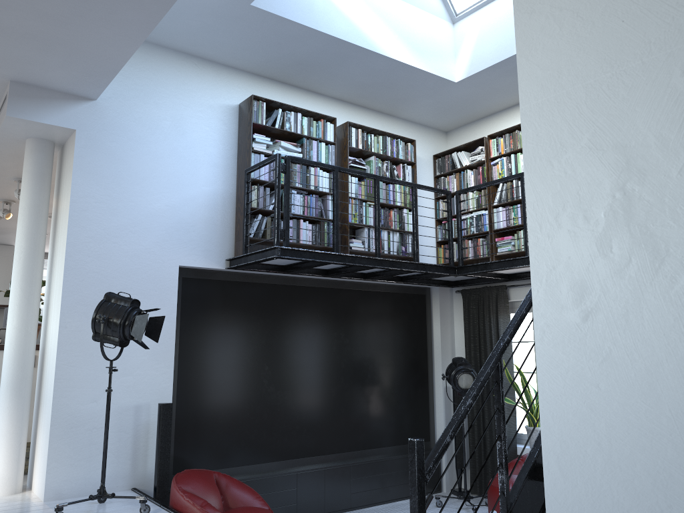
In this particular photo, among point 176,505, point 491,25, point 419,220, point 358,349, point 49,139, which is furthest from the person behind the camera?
point 419,220

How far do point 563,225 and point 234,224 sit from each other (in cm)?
491

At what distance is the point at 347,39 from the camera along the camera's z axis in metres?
5.62

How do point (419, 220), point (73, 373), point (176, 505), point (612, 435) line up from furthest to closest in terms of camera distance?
point (419, 220) → point (73, 373) → point (176, 505) → point (612, 435)

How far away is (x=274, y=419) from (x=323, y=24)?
3.85 m

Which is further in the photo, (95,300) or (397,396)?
(397,396)

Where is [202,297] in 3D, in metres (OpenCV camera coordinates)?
(-1.34, 0.62, 5.66)

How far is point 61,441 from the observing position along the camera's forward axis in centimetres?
466

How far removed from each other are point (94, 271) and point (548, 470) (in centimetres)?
459

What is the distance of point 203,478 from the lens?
472 cm

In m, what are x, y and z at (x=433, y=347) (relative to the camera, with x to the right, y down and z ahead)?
(1.15, 1.43, 7.39)

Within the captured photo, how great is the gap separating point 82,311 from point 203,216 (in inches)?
54.8

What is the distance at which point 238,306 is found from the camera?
19.3 ft

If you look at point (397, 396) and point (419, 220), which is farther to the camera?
point (419, 220)

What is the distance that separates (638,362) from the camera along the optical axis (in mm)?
1033

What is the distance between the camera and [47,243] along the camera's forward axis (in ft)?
34.6

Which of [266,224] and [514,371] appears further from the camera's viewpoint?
[514,371]

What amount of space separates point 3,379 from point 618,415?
5143 mm

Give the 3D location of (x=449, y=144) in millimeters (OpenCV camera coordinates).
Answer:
(1436, -1180, 7926)

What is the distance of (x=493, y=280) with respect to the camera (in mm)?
7015

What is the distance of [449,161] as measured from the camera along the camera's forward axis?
7.52m

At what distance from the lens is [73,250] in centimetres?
493

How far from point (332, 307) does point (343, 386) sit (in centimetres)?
86
